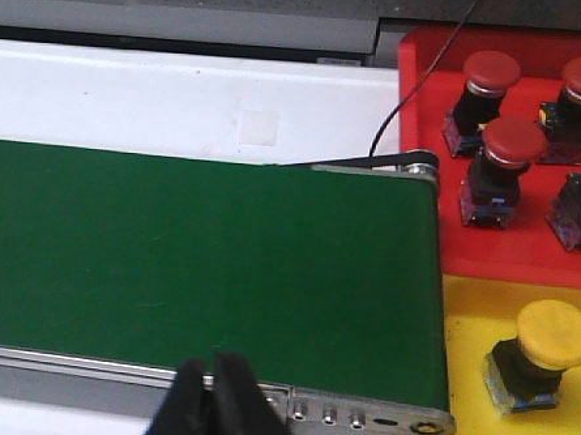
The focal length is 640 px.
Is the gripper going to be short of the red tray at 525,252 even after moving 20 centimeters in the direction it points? yes
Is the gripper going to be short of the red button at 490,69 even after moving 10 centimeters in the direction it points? yes
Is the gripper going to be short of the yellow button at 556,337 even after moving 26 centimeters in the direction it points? no
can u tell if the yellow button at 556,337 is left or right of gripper right
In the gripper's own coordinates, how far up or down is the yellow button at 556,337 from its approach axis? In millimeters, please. down: 91
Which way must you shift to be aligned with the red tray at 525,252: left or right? right
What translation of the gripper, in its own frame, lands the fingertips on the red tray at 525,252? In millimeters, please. right: 213, down: 98, forward: 314
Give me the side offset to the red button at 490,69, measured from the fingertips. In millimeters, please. right: 189
